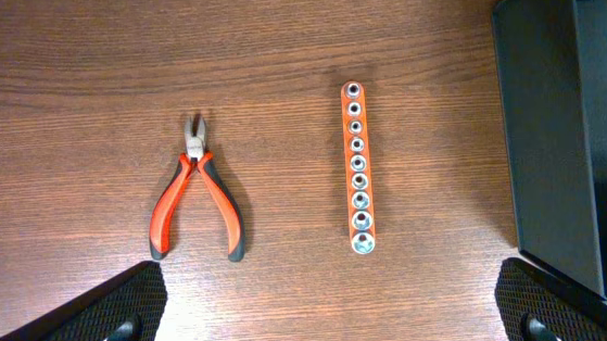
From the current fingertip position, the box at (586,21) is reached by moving 182 millimeters right, 48 millimeters up and 196 millimeters forward.
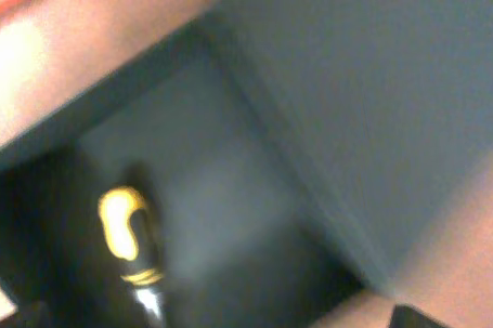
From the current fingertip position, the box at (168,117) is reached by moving 39 millimeters left, 14 millimeters up and 191 millimeters forward.
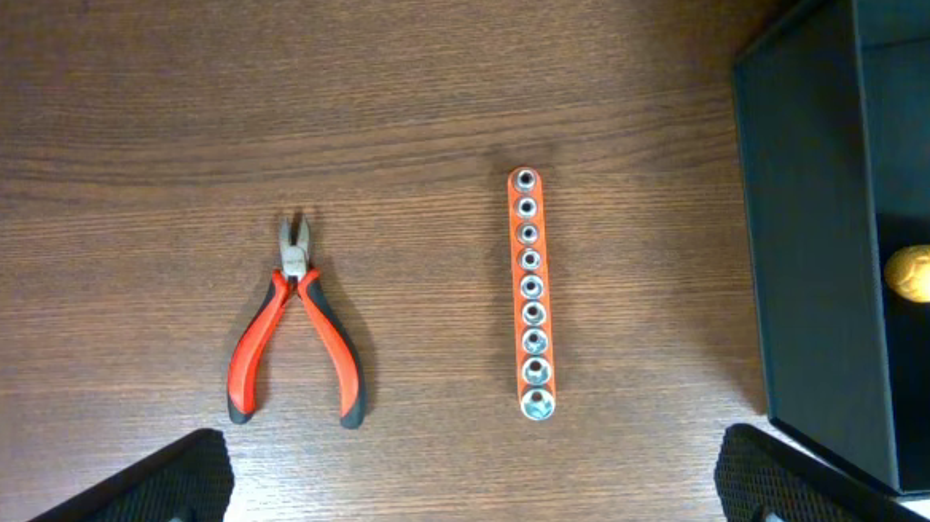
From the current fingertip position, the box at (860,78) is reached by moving 131 millimeters right, 55 millimeters up and 115 millimeters forward.
